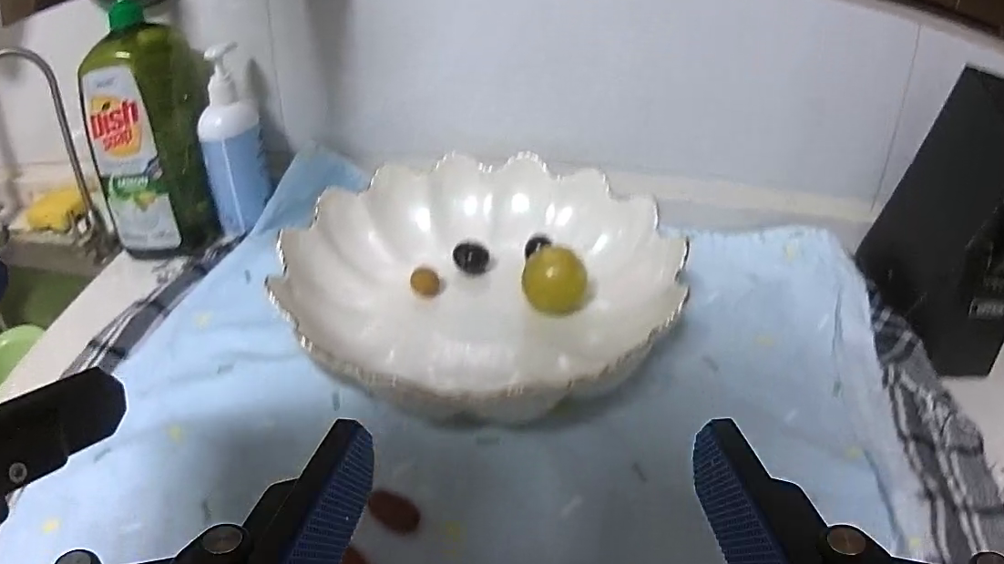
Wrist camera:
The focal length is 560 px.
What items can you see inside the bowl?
A round yellow-green item, a small orange-brown one and two dark ones.

Of the two, the small brown fruit at (425,281) and the light blue towel at (207,374), which is closest to the camera?
The light blue towel

Does the green grape at (552,283) fit in 8 cm of space side to side? Answer yes or no.
Yes

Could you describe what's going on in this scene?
A scalloped white bowl holding a few small round items sits on a light blue cloth on a counter. Bottles and a sink are on the left, a black object stands on the right, and dark gripper fingers reach in from the bottom. A couple of reddish-brown oval items lie on the cloth near the left finger.

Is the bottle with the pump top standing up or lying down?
It is standing upright.

